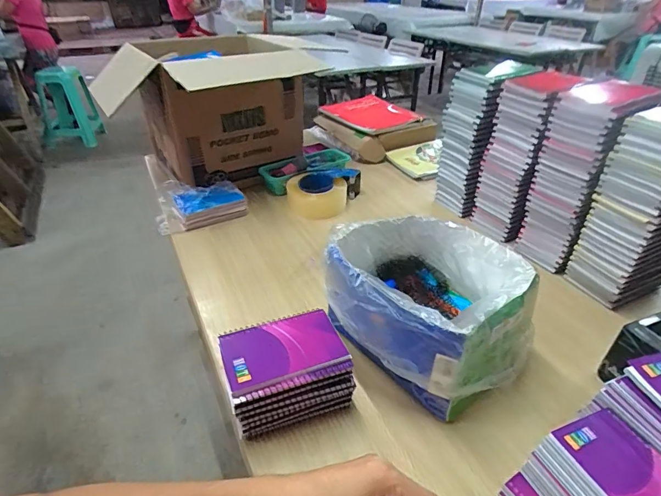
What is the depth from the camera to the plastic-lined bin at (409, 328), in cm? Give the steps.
Edge pixels: (324, 286), (538, 286)
Real span parallel to the image plane ≈ 27.8 cm
Apparent span = 538 - 324 = 214 px
Focal length ≈ 400 px
Depth = focal length × real span / apparent span = 400 × 27.8 / 214 = 52.0 cm
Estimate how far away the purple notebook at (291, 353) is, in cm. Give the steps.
Edge pixels: (223, 368), (334, 329)
Real span parallel to the image plane ≈ 12.9 cm
Apparent span = √((334 - 223)² + (368 - 329)²) = 118 px
Depth = focal length × real span / apparent span = 400 × 12.9 / 118 = 43.7 cm
